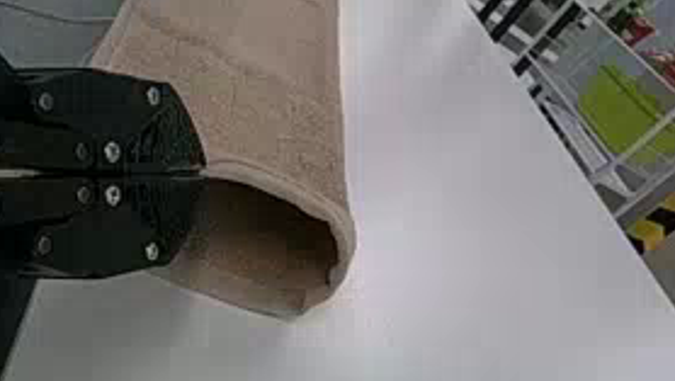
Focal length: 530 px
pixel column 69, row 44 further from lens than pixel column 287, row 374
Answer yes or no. Yes.
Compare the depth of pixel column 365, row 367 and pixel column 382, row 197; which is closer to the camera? Pixel column 365, row 367.
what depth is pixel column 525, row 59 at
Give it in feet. 7.4 feet.
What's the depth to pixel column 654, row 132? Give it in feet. 5.1 feet.
